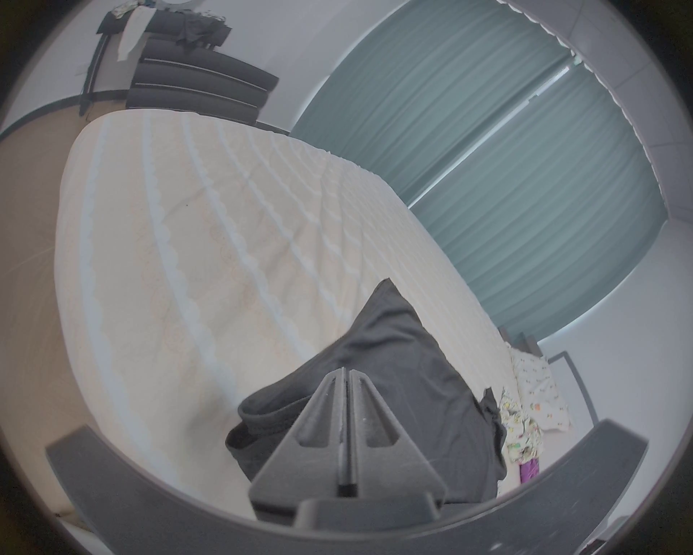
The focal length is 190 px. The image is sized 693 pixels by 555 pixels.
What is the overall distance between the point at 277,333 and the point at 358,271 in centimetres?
18.6

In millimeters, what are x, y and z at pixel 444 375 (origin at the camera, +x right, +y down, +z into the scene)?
(189, 190, 311)

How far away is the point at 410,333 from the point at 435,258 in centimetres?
66.1

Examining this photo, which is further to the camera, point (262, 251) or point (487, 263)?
point (487, 263)

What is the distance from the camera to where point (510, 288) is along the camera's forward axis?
1298 mm

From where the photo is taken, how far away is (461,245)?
4.610ft

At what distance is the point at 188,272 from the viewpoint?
138 mm

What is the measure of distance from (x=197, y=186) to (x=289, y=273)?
17.1 cm

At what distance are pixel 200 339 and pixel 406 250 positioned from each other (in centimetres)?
59.0

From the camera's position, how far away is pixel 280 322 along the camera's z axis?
7.02 inches

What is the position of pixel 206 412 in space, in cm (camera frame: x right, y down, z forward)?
(-9.7, 9.4, 9.4)

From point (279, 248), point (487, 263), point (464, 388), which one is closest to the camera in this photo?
point (279, 248)

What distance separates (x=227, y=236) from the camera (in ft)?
0.613

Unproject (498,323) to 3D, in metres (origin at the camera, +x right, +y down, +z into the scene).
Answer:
(1.445, 0.439, 1.443)

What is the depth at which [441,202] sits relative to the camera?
1372 millimetres

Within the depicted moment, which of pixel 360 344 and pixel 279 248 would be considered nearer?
pixel 360 344

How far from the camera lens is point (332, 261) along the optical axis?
0.290 metres

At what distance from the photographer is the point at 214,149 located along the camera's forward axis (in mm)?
248

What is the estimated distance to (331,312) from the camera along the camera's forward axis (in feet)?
0.760

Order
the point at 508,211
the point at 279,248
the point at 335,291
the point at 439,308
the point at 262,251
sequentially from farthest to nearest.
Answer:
the point at 508,211
the point at 439,308
the point at 335,291
the point at 279,248
the point at 262,251

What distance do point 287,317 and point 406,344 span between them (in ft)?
0.647

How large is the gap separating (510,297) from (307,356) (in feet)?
6.189

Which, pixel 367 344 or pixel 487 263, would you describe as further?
pixel 487 263
